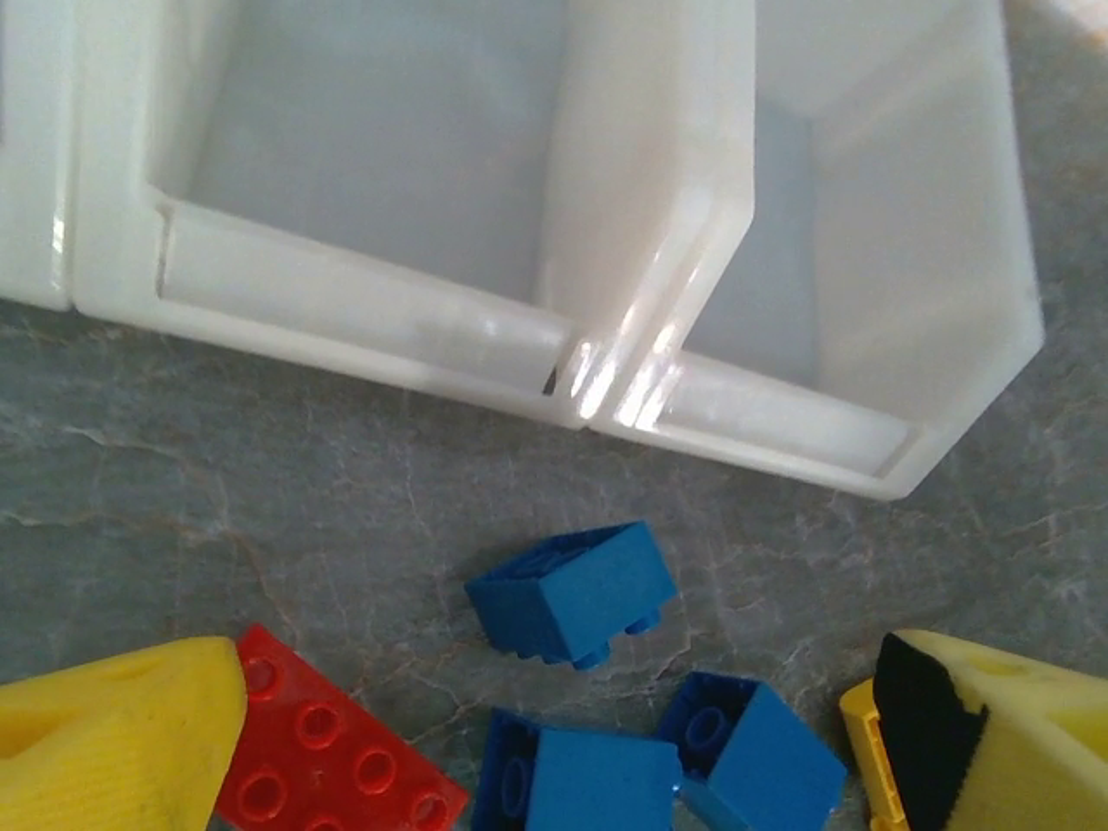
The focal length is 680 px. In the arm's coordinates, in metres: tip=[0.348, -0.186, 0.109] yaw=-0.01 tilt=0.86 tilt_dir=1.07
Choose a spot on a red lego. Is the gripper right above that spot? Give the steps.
Red lego: pixel (317, 766)
Spot straight below the gripper: (381, 645)
Error right in the image ~ -0.018 m
Error up in the image ~ -0.023 m
Image right, in the arm's axes = (cos(yaw), sin(yaw)) = (cos(-0.01), sin(-0.01)) = (1.000, -0.010)
Image up, in the arm's axes = (-sin(yaw), cos(yaw)) = (0.010, 1.000)
Move = error right * image right + error up * image up = -0.018 * (1.000, -0.010) + (-0.023) * (0.010, 1.000) = (-0.018, -0.023) m
New position = tip + move = (0.348, -0.186) + (-0.018, -0.023) = (0.330, -0.209) m
Distance to move = sqrt((-0.018)**2 + (-0.023)**2) = 0.029 m
Lined up (within 0.02 m)? 0.029 >= 0.02, so no
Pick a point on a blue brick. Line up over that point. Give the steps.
Blue brick: pixel (586, 587)
Spot straight below the gripper: (381, 645)
Error right in the image ~ 0.033 m
Error up in the image ~ 0.013 m
Image right, in the arm's axes = (cos(yaw), sin(yaw)) = (cos(-0.01), sin(-0.01)) = (1.000, -0.010)
Image up, in the arm's axes = (-sin(yaw), cos(yaw)) = (0.010, 1.000)
Move = error right * image right + error up * image up = 0.033 * (1.000, -0.010) + 0.013 * (0.010, 1.000) = (0.033, 0.013) m
New position = tip + move = (0.348, -0.186) + (0.033, 0.013) = (0.381, -0.173) m
Distance to move = sqrt(0.033**2 + 0.013**2) = 0.035 m
Lined up before the move (within 0.02 m)? 0.035 >= 0.02, so no
